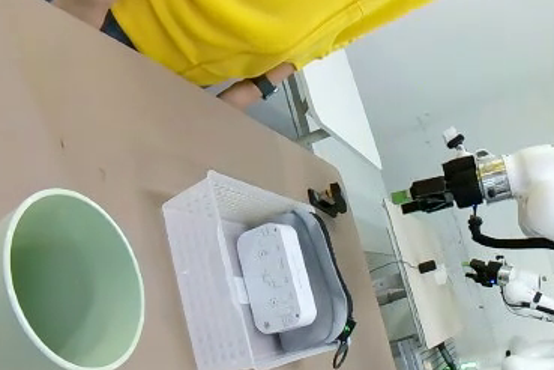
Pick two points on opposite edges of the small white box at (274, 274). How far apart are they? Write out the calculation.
Physical span: about 13.7 cm
Edge pixels: (262, 226), (289, 330)
Apparent span = sqrt((289 - 262)^2 + (330 - 226)^2) = 107 px
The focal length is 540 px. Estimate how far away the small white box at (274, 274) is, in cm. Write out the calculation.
Distance from the camera = focal length * physical span / apparent span = 540 * 13.7 / 107 = 69.1 cm
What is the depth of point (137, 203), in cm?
54.5
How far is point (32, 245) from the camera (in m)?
0.270
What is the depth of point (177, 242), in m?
0.569
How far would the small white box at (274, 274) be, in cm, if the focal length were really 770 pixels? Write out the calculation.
Distance from the camera = focal length * physical span / apparent span = 770 * 13.7 / 107 = 98.6 cm
